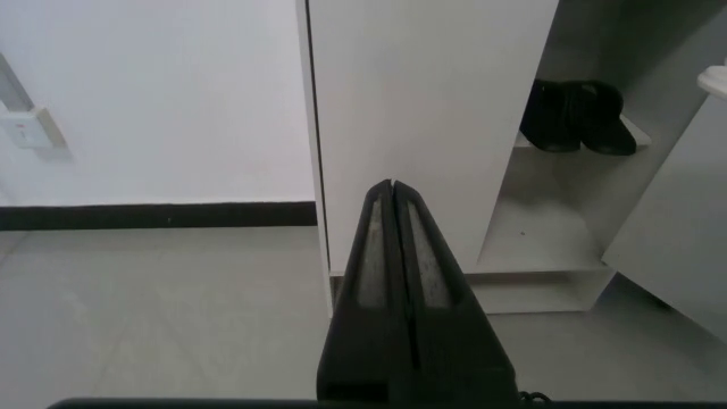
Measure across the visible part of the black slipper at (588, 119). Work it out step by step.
True size ≈ 9.0 cm
Edge pixels: (569, 122), (619, 116)
Size in pixels = √((619 - 569)² + (122 - 116)²) = 50 px
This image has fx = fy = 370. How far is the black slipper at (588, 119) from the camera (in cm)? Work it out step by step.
Depth = focal length · true size / size in pixels = 370 · 9.0 / 50 = 66.6 cm
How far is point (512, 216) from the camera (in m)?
0.816
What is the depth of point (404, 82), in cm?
45.6
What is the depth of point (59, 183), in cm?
90.8
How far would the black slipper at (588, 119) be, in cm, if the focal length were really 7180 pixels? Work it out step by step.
Depth = focal length · true size / size in pixels = 7180 · 9.0 / 50 = 1292.4 cm
